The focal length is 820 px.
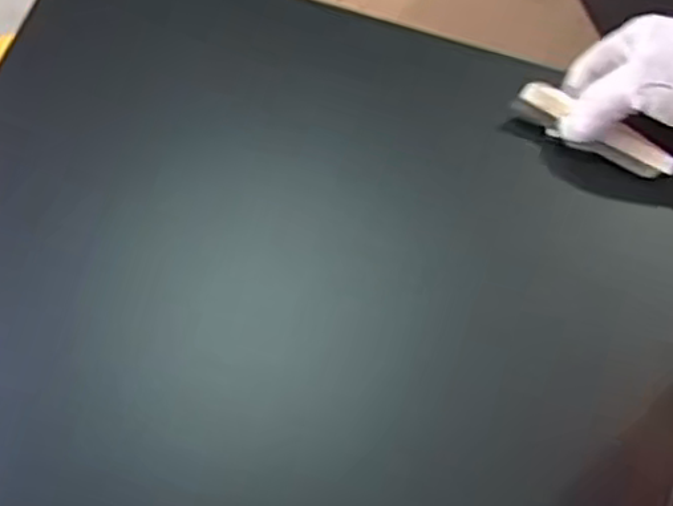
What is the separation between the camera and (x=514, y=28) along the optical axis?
1539 mm

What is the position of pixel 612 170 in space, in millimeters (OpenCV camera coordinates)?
(173, -52, 519)

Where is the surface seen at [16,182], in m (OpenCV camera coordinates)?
(-0.251, -0.055, 0.629)

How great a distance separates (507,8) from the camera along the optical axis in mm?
1552

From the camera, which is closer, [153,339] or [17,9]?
[153,339]

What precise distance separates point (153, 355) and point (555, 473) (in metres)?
0.384

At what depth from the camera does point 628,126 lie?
1.670 ft

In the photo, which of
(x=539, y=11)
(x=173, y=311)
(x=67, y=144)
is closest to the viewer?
(x=67, y=144)

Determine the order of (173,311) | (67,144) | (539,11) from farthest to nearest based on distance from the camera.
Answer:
(539,11) → (173,311) → (67,144)

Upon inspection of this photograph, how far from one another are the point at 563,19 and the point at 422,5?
0.261 meters

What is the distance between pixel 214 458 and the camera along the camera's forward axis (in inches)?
29.76

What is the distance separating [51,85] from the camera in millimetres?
594

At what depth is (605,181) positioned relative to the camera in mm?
518

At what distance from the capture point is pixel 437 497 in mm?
779

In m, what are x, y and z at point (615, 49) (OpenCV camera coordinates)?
(0.168, -0.123, 0.500)

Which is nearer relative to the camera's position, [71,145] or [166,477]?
[71,145]

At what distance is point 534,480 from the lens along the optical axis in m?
0.769

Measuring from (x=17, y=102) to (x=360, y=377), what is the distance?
38.5 cm

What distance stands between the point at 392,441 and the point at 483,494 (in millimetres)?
98

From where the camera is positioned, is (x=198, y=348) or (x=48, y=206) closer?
(x=48, y=206)

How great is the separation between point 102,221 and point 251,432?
24.3 centimetres

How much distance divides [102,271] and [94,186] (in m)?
0.079

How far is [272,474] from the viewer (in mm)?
768
